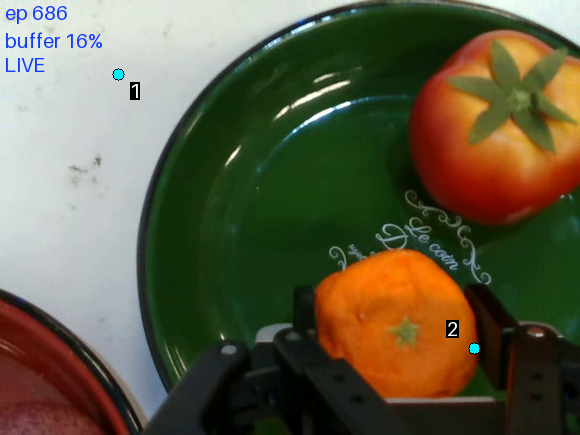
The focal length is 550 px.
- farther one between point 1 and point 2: point 1
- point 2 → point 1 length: 223 mm
